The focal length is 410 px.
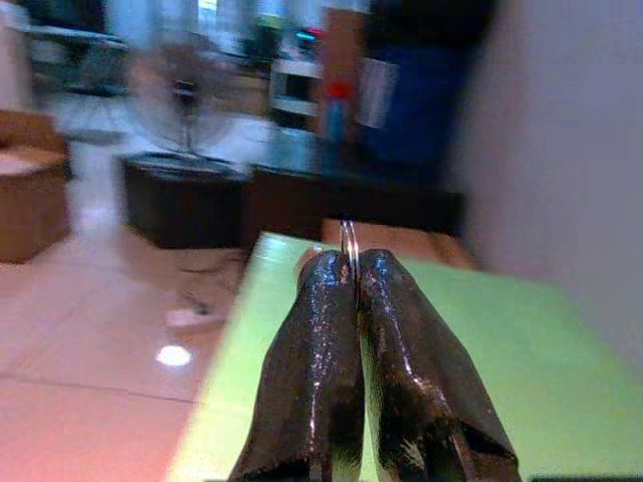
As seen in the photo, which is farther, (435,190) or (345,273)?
(435,190)

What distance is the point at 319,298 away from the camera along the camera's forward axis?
72 millimetres

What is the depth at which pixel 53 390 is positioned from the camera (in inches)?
34.63

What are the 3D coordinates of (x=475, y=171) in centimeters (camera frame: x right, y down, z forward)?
(34.7, -15.3, 87.7)

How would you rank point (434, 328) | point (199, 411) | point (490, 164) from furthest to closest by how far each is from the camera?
point (490, 164) → point (199, 411) → point (434, 328)

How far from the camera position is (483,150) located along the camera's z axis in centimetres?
84.8

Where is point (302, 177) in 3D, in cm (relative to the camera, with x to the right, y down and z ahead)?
(-3.5, -13.7, 86.9)

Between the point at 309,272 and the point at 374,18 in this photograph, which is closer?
the point at 309,272

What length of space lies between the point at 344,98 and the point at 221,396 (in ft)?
3.135

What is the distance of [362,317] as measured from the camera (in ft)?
0.255

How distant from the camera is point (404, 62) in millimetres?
934

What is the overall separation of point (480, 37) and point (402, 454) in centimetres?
103.9

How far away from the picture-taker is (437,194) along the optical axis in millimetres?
873

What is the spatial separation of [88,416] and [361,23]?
1118 millimetres

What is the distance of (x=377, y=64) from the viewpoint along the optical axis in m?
0.976

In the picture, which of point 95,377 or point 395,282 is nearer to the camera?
point 395,282

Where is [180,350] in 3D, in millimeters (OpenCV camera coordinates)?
(-352, 281, 1014)

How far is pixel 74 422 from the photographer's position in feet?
2.704

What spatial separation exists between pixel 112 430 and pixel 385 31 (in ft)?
3.466

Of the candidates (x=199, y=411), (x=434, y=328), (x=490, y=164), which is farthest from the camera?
(x=490, y=164)

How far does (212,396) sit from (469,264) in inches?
24.45

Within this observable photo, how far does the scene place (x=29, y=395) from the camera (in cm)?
86.3

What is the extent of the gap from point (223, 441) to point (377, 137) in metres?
0.867
